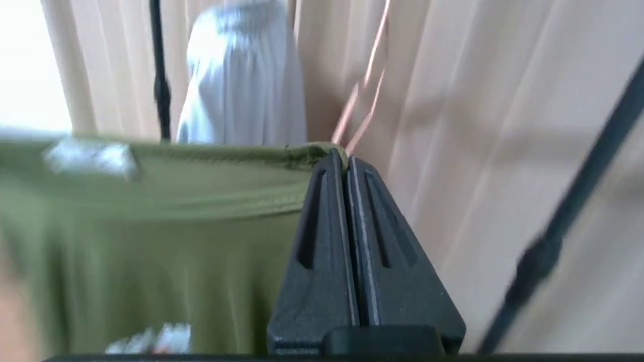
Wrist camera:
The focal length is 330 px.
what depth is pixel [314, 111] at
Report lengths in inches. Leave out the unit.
29.3
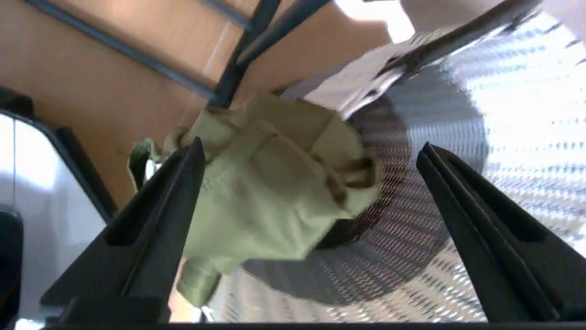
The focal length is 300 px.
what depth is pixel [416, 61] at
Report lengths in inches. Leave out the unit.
9.3
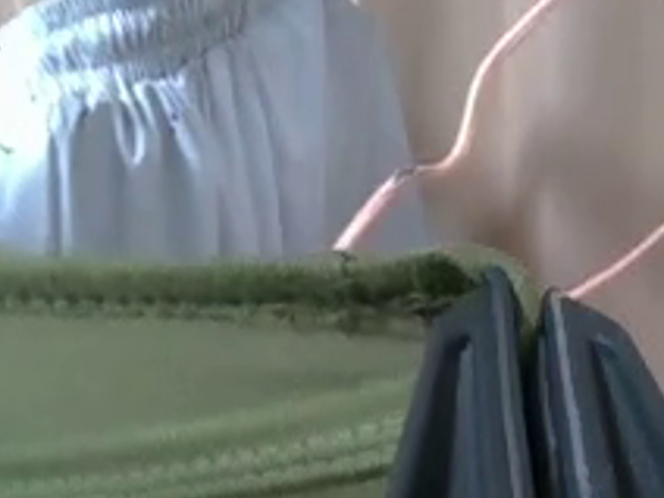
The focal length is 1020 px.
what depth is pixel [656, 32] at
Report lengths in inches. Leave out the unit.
24.0
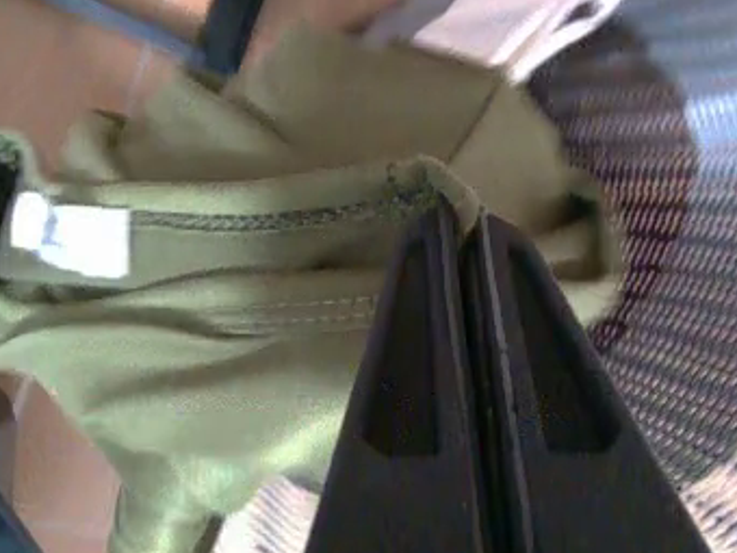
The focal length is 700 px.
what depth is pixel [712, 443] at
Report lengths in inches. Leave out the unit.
17.6
